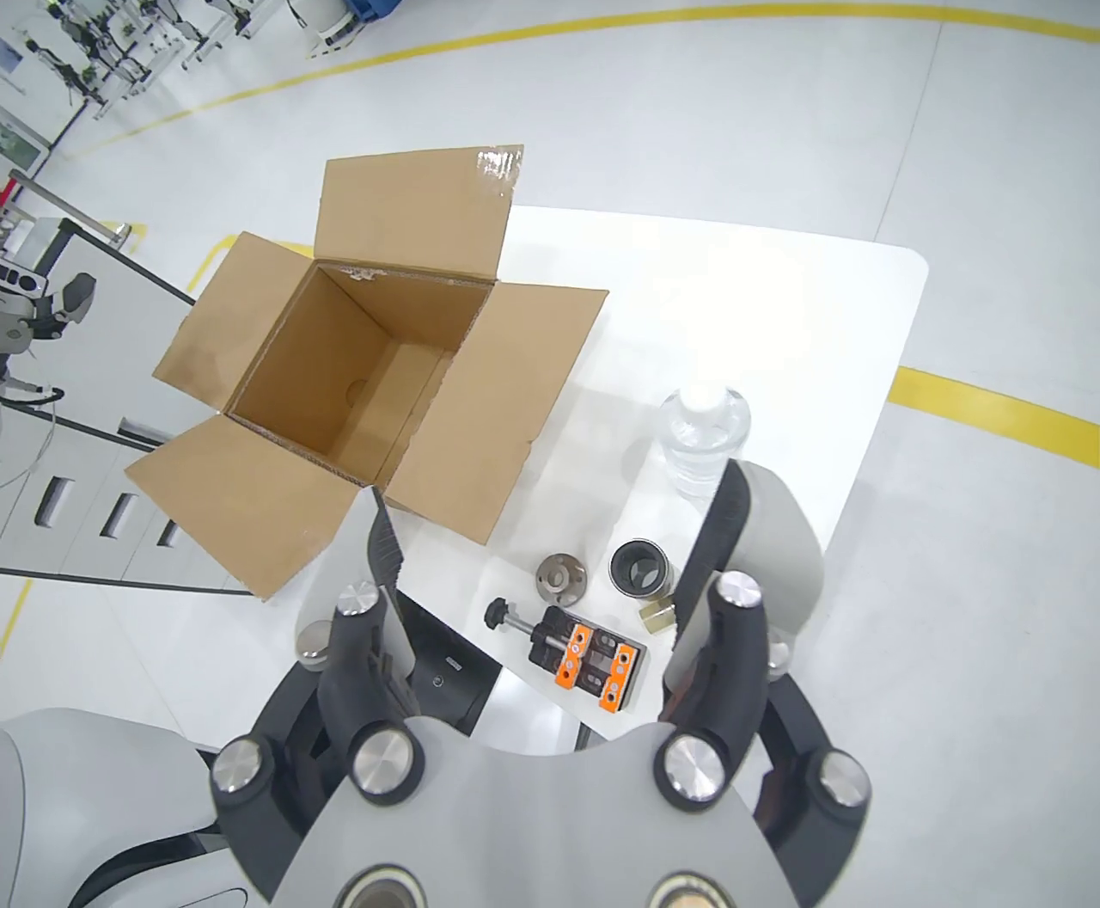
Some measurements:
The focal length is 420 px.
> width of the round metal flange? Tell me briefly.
I'd estimate 54 millimetres.
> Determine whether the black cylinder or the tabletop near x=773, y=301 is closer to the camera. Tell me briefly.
the black cylinder
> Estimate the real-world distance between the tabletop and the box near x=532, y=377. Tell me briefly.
It's about 313 millimetres.
